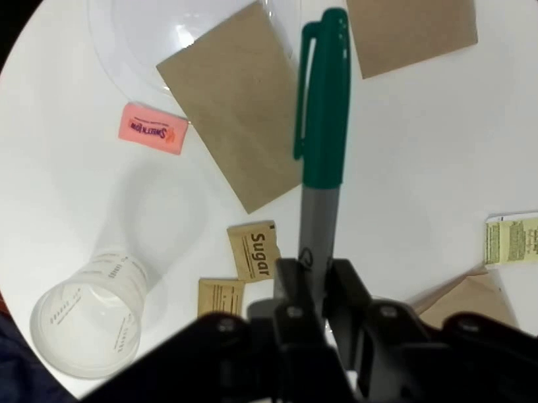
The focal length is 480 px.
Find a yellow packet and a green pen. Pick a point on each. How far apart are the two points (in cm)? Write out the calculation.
Yellow packet: at (519, 239), depth: about 47.9 cm
Green pen: at (328, 98), depth: about 13.9 cm
Gap in the image plane: about 26.5 cm
Depth gap = 47.9 - 13.9 = 34.0 cm
Total distance = sqrt(gap in the image plane^2 + depth gap^2) = sqrt(26.5^2 + 34.0^2) = 43.1 cm
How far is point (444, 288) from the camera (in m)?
0.495
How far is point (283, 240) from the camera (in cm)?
48.3
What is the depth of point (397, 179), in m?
0.464
